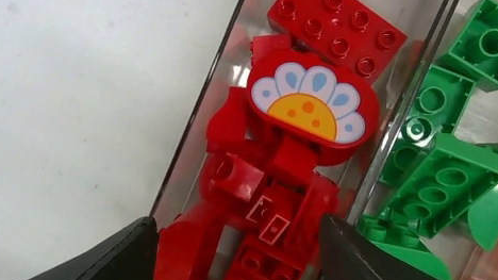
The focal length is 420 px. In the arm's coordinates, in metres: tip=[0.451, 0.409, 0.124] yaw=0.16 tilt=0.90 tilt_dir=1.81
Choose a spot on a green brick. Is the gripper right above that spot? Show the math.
Green brick: pixel (495, 42)
Spot straight below the gripper: (250, 213)
Gap right in the picture ≈ 0.116 m
Gap up in the picture ≈ 0.080 m
Picture right, in the arm's axes = (cos(yaw), sin(yaw)) = (cos(0.16), sin(0.16)) = (0.987, 0.159)
Picture up, in the arm's axes = (-sin(yaw), cos(yaw)) = (-0.159, 0.987)
Move = gap right · picture right + gap up · picture up = 0.116 · (0.987, 0.159) + 0.080 · (-0.159, 0.987) = (0.102, 0.097) m
Goal = tip + move = (0.451, 0.409) + (0.102, 0.097) = (0.553, 0.506) m
Length of the move = √(0.102² + 0.097²) = 0.141 m
Lined up (within 0.02 m)? 0.141 ≥ 0.02, so no
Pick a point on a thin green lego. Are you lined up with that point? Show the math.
Thin green lego: pixel (397, 241)
Spot straight below the gripper: (250, 213)
Gap right in the picture ≈ 0.068 m
Gap up in the picture ≈ -0.014 m
Picture right, in the arm's axes = (cos(yaw), sin(yaw)) = (cos(0.16), sin(0.16)) = (0.987, 0.159)
Picture up, in the arm's axes = (-sin(yaw), cos(yaw)) = (-0.159, 0.987)
Move = gap right · picture right + gap up · picture up = 0.068 · (0.987, 0.159) + (-0.014) · (-0.159, 0.987) = (0.069, -0.003) m
Goal = tip + move = (0.451, 0.409) + (0.069, -0.003) = (0.520, 0.406) m
Length of the move = √(0.069² + (-0.003)²) = 0.069 m
Lined up (within 0.02 m)? 0.069 ≥ 0.02, so no
